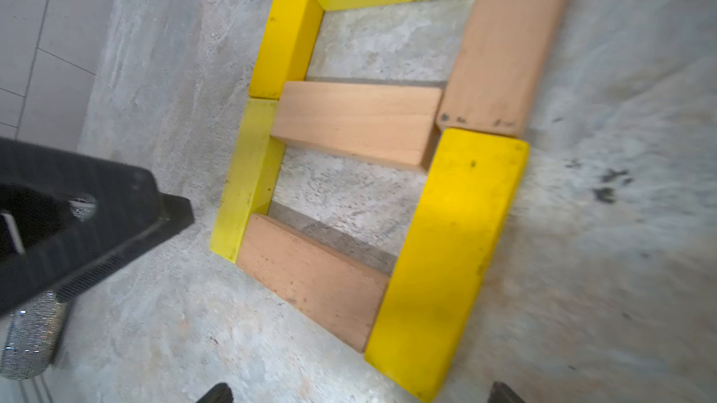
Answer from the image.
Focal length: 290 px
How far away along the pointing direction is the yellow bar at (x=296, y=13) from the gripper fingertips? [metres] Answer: The yellow bar at (x=296, y=13): 0.130 metres.
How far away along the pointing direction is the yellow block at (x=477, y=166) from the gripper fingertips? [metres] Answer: The yellow block at (x=477, y=166): 0.039 metres.
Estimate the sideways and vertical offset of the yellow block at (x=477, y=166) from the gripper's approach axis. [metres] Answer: Go 0.042 metres to the right and 0.062 metres up.
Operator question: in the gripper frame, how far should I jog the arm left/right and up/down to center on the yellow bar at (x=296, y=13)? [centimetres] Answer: The in-plane displacement from the gripper axis to the yellow bar at (x=296, y=13) amounts to 3.5 centimetres to the left and 11.8 centimetres up.
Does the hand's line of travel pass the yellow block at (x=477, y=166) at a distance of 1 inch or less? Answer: nope
